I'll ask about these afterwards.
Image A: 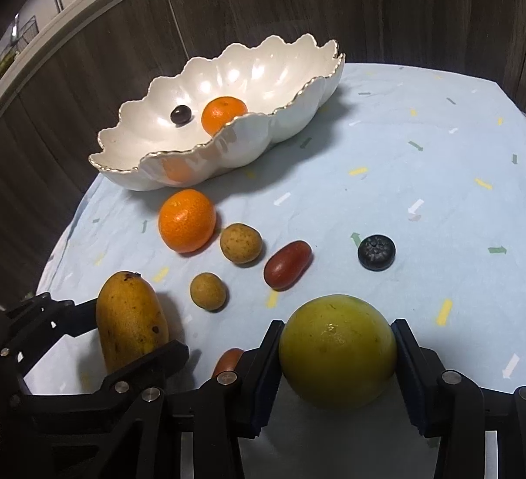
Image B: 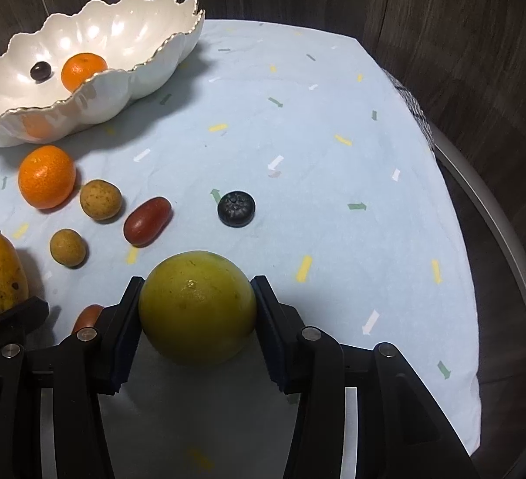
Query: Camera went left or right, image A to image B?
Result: Right.
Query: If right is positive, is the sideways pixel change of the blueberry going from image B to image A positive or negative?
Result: Positive.
